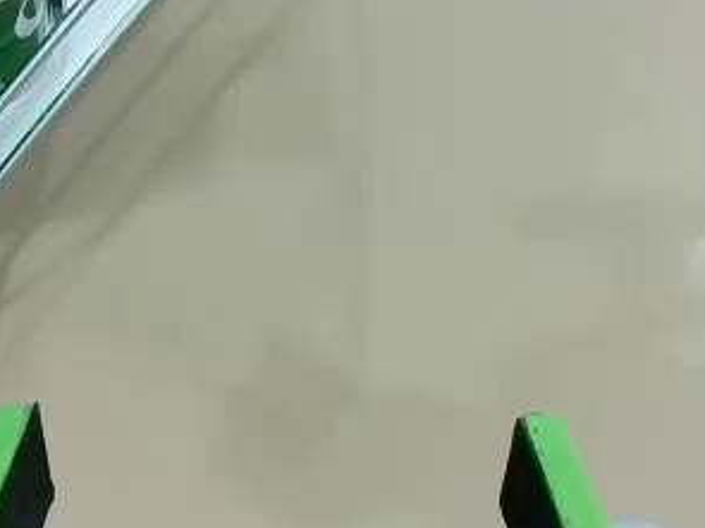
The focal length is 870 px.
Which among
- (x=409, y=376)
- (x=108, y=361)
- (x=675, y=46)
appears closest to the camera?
(x=108, y=361)

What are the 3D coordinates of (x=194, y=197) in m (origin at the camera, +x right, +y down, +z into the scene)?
(-0.049, -0.020, 0.262)

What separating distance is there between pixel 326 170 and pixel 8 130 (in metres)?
0.10

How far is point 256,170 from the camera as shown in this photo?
0.876 feet

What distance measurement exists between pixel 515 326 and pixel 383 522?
0.08m

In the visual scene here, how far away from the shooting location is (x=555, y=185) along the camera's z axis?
292 mm

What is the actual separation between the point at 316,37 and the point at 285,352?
103 millimetres

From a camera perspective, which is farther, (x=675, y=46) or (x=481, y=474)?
(x=675, y=46)

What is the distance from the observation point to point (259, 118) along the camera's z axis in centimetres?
26.8

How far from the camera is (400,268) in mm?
276

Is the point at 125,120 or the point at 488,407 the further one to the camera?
the point at 488,407

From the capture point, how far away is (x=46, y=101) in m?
0.24

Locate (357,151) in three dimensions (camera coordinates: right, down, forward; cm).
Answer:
(0.2, -3.6, 27.6)

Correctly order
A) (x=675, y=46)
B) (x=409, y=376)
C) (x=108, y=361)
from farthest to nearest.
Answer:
(x=675, y=46) → (x=409, y=376) → (x=108, y=361)

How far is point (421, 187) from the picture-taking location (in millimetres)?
280

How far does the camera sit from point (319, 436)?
0.874ft

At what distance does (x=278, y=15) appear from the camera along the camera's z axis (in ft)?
0.89

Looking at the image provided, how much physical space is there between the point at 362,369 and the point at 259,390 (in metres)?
0.03

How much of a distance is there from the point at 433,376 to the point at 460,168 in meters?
0.07

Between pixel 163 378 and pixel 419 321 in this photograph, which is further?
pixel 419 321

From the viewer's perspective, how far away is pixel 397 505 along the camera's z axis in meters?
0.27

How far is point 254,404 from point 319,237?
0.184 ft

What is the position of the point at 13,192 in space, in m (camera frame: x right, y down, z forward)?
(-0.103, -0.021, 0.248)
